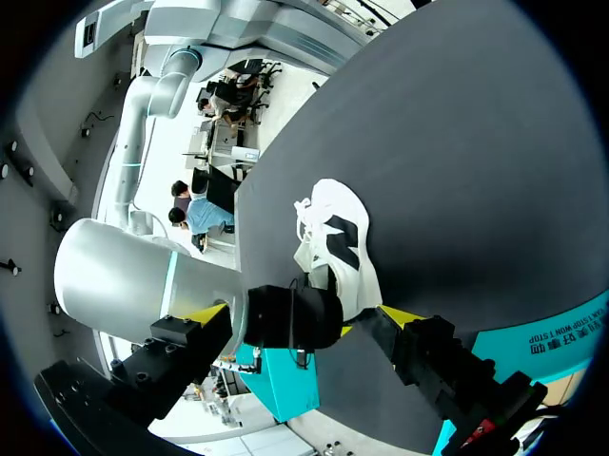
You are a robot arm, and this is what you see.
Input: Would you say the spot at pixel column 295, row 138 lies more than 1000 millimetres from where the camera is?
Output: no
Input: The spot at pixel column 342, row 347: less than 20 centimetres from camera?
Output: no
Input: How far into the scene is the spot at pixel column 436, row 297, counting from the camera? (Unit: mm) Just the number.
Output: 246
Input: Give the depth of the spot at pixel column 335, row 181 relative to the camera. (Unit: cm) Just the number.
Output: 40.3
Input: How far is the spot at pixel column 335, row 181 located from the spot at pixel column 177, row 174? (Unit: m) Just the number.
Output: 3.450
